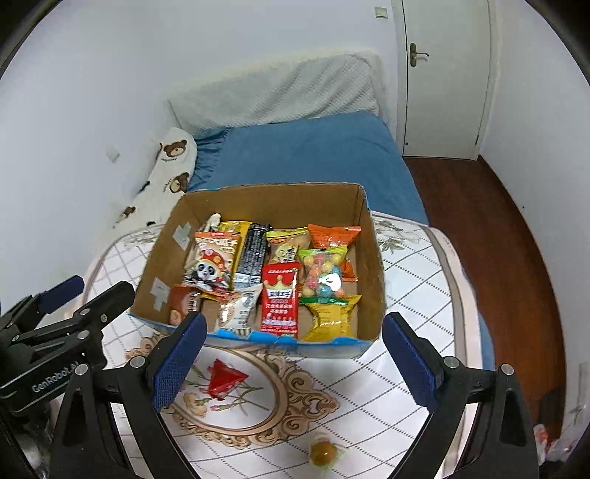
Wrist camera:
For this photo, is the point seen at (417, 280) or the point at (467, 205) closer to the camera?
The point seen at (417, 280).
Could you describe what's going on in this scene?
A robot with two black gripper arms faces a table with a patterned white cover, where an open box holds a mix of colorful snack packets. A couple of small wrapped items lie on the table outside the box. Behind it are a bed with blue bedding, a dark wood-look floor and a closed white door.
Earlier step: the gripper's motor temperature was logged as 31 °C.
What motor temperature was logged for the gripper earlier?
The gripper's motor temperature was logged as 31 °C.
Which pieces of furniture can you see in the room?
A bed and a covered table
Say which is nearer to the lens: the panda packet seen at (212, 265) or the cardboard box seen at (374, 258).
The cardboard box.
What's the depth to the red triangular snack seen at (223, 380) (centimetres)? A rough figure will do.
28 cm.
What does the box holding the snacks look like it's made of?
It looks like it's made of cardboard.
